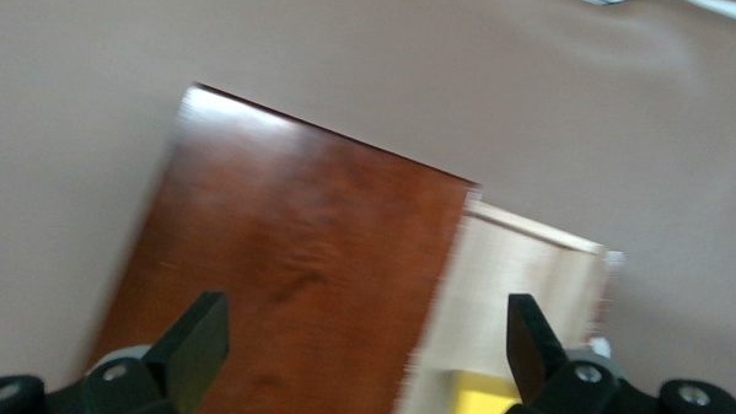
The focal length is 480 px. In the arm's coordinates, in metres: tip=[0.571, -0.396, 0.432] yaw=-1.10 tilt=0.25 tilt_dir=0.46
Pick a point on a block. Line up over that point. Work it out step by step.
Block: at (485, 409)
Spot straight below the gripper: (385, 258)
Offset right in the image ≈ 0.088 m
Offset up in the image ≈ -0.141 m
Image right, in the arm's axes = (cos(yaw), sin(yaw)) = (cos(-1.10), sin(-1.10)) = (0.454, -0.891)
Image up, in the arm's axes = (-sin(yaw), cos(yaw)) = (0.891, 0.454)
Move = offset right × image right + offset up × image up = 0.088 × (0.454, -0.891) + (-0.141) × (0.891, 0.454) = (-0.086, -0.142) m
Target = tip + move = (0.571, -0.396) + (-0.086, -0.142) = (0.485, -0.538) m
Distance to move = √((-0.086)² + (-0.142)²) = 0.166 m
Lined up before the move (within 0.02 m)? 0.166 ≥ 0.02, so no
